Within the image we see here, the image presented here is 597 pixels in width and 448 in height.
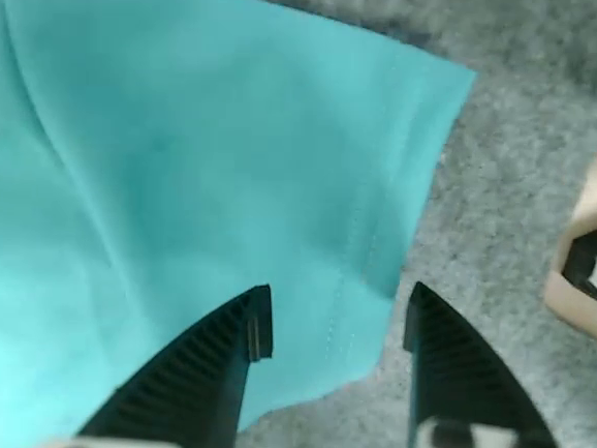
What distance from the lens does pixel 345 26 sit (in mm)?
114

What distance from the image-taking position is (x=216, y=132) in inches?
4.94

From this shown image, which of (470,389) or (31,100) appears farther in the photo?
(31,100)

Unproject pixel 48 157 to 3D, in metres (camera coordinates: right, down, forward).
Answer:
(-0.068, -0.018, 0.128)

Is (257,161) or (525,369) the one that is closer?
(257,161)

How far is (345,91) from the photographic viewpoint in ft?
0.398

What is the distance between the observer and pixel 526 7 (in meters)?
0.113

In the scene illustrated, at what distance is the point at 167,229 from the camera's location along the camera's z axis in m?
0.138

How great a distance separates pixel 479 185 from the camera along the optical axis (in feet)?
0.440

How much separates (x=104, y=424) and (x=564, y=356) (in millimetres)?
152

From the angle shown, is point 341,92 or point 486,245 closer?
point 341,92

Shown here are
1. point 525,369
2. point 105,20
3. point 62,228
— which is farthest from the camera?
point 525,369

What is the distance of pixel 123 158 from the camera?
0.128 meters

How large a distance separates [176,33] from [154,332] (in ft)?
0.307

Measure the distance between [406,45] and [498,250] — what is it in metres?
0.069

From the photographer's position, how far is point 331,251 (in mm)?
143

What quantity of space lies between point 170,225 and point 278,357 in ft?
0.197

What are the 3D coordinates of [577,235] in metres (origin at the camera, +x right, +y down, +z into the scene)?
(0.086, 0.004, 0.145)

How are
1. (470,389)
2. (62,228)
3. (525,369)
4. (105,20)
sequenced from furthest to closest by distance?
(525,369) → (62,228) → (105,20) → (470,389)

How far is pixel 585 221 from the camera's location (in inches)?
5.60

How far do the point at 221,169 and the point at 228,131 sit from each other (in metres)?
0.011

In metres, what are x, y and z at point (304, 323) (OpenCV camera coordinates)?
(0.002, 0.033, 0.155)

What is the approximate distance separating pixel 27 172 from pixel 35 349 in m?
0.064
